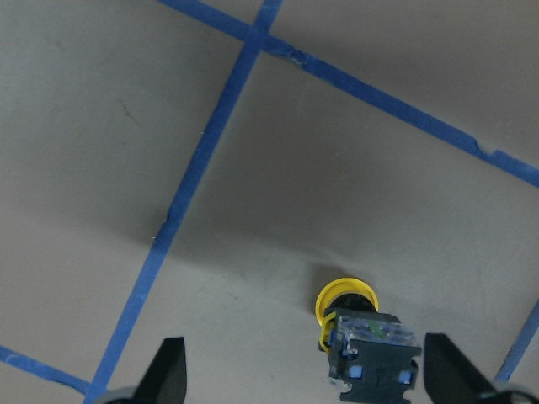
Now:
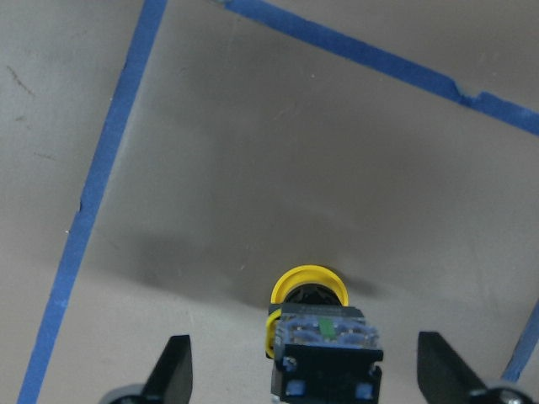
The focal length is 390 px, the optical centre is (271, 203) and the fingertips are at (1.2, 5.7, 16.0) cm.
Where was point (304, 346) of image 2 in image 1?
[364, 341]
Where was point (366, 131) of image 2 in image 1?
[403, 174]
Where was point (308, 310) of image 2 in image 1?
[358, 315]
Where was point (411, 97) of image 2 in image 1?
[441, 150]
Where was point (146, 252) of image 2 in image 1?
[218, 257]
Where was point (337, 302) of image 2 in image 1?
[374, 309]
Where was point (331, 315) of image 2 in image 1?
[376, 319]
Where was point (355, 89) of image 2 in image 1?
[398, 140]
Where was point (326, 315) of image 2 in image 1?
[372, 319]
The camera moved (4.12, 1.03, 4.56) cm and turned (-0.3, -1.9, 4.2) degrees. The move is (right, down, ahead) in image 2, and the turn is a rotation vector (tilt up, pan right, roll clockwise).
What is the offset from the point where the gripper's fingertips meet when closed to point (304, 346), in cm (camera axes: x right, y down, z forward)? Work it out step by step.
In image 1: (364, 341)
Lens distortion: small
Corrected for the turn = (364, 341) rotated by (0.3, 1.9, -4.2) degrees = (387, 332)
Shift in x = 387 − 304 = 83 px
Pixels from centre = 387 − 271 = 116 px
Depth = (focal length × move right − pixels from centre × move ahead) / shift = (390 × 4.12 − 116 × 4.56) / 83 = (1606.8 − 528.96) / 83 = 1077.84 / 83 = 13.0 cm
Right of the camera = (x − centre x) × depth / focal length = (304 − 271) × 13.0 / 390 = 1.1 cm
Down from the camera = (y − centre y) × depth / focal length = (346 − 203) × 13.0 / 390 = 4.8 cm
From the fingertips = (right, down, depth) − fingertips = (1.1, 4.8, 13.0) − (1.2, 5.7, 16.0) = (-0.1, -0.9, -3.0) cm
Would closing now pinch that exact spot? maybe
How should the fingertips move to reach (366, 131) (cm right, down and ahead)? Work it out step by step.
In image 1: (403, 174)
Lens distortion: small
Corrected for the turn = (403, 174) rotated by (0.3, 1.9, -4.2) degrees = (415, 161)
Shift in x = 415 − 366 = 49 px
Pixels from centre = 415 − 271 = 144 px
Depth = (focal length × move right − pixels from centre × move ahead) / shift = (390 × 4.12 − 144 × 4.56) / 49 = (1606.8 − 656.64) / 49 = 950.16 / 49 = 19.4 cm
Right of the camera = (x − centre x) × depth / focal length = (366 − 271) × 19.4 / 390 = 4.7 cm
Down from the camera = (y − centre y) × depth / focal length = (131 − 203) × 19.4 / 390 = -3.6 cm
From the fingertips = (right, down, depth) − fingertips = (4.7, -3.6, 19.4) − (1.2, 5.7, 16.0) = (3.5, -9.3, 3.4) cm
Would closing now pinch that exact spot? no
